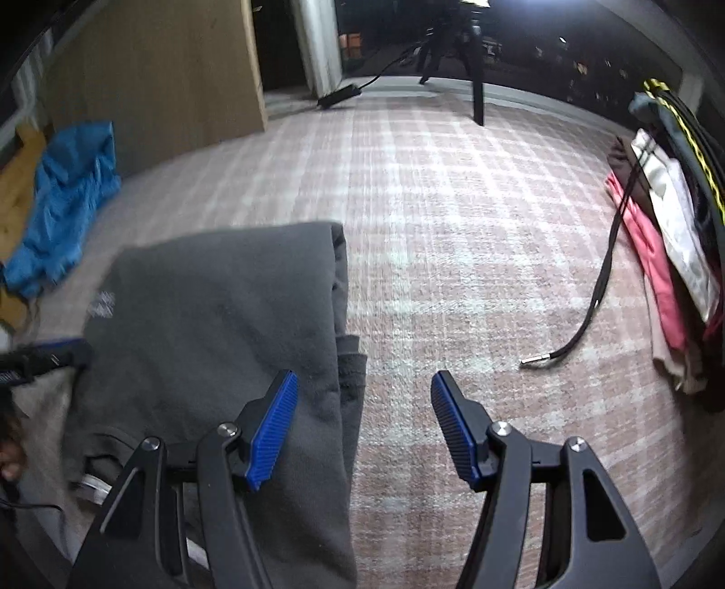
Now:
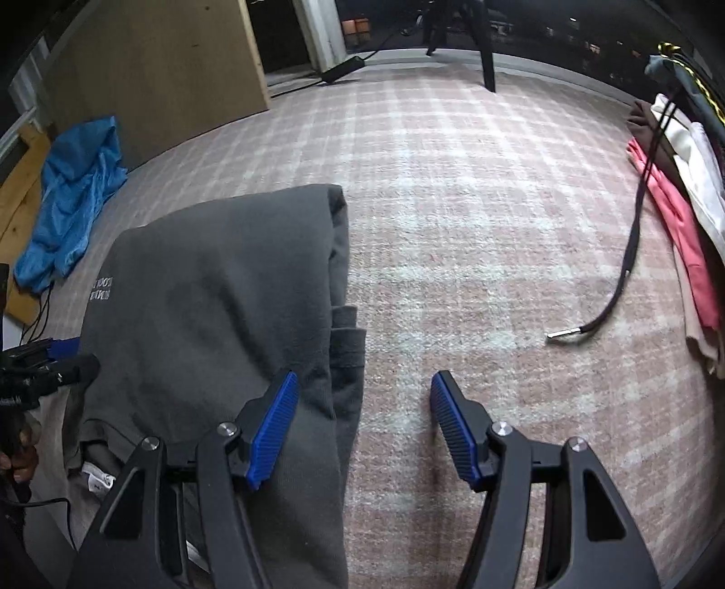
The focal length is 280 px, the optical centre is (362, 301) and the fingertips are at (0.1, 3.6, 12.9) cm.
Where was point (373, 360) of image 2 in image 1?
[370, 383]
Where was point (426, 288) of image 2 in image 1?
[416, 320]
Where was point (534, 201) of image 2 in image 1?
[513, 239]
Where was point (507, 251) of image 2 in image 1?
[487, 286]
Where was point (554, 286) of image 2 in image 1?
[528, 317]
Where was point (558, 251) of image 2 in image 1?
[534, 286]
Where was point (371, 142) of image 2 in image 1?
[366, 175]
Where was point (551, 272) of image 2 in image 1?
[526, 305]
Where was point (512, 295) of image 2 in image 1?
[490, 326]
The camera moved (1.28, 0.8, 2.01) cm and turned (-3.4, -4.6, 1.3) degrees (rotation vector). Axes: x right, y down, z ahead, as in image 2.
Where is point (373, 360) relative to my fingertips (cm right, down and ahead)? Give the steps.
Match in image 1: (370, 383)
Lens distortion: small
With the camera's turn undone = (370, 383) rotated by (3.4, 4.6, -1.3) degrees = (394, 365)
Shift in x = 394 - 373 = 21 px
Pixels from centre = 394 - 362 = 32 px
Depth = (focal length * move right - pixels from centre * move ahead) / shift = (280 * 1.28 - 32 * 2.01) / 21 = (358.4 - 64.32) / 21 = 294.08 / 21 = 14.0 cm
Right of the camera = (x - centre x) * depth / focal length = (373 - 362) * 14.0 / 280 = 0.6 cm
Down from the camera = (y - centre y) * depth / focal length = (360 - 301) * 14.0 / 280 = 3.0 cm
Offset = (right, down, depth) - fingertips = (0.6, 3.0, 14.0) - (0.1, 3.6, 12.9) = (0.5, -0.6, 1.1) cm
Between the fingers? maybe
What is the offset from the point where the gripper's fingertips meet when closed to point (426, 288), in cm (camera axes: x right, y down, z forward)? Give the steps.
Match in image 1: (416, 320)
Lens distortion: small
With the camera's turn undone = (416, 320) rotated by (3.4, 4.6, -1.3) degrees = (440, 302)
Shift in x = 440 - 426 = 14 px
Pixels from centre = 440 - 362 = 78 px
Depth = (focal length * move right - pixels from centre * move ahead) / shift = (280 * 1.28 - 78 * 2.01) / 14 = (358.4 - 156.78) / 14 = 201.62 / 14 = 14.4 cm
Right of the camera = (x - centre x) * depth / focal length = (426 - 362) * 14.4 / 280 = 3.3 cm
Down from the camera = (y - centre y) * depth / focal length = (288 - 301) * 14.4 / 280 = -0.7 cm
Offset = (right, down, depth) - fingertips = (3.3, -0.7, 14.4) - (0.1, 3.6, 12.9) = (3.2, -4.3, 1.5) cm
Between the fingers? no
